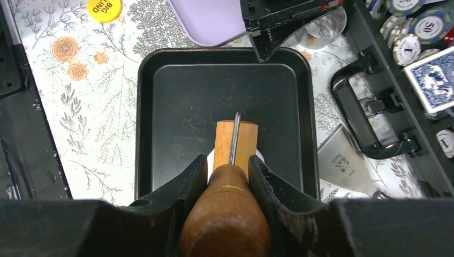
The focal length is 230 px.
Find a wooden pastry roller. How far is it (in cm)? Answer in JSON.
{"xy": [226, 228], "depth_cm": 6.8}
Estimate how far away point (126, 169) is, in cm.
32.2
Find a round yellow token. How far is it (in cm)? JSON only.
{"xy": [106, 12], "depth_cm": 34.7}
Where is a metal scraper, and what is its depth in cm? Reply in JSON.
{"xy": [342, 167], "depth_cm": 33.0}
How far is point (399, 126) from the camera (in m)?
0.317
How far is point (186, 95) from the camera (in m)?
0.338
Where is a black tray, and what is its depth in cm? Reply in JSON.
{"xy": [201, 85], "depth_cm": 34.1}
